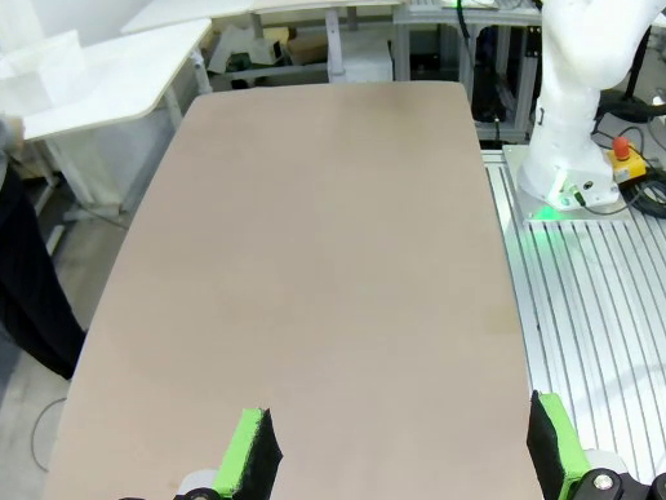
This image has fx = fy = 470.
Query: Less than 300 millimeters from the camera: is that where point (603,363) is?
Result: No.
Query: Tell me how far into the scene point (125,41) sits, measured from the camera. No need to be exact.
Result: Around 146 centimeters.
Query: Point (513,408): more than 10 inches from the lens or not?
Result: Yes.
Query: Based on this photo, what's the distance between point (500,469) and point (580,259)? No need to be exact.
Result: Around 49 centimeters.
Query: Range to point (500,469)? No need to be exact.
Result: Around 44 centimeters.
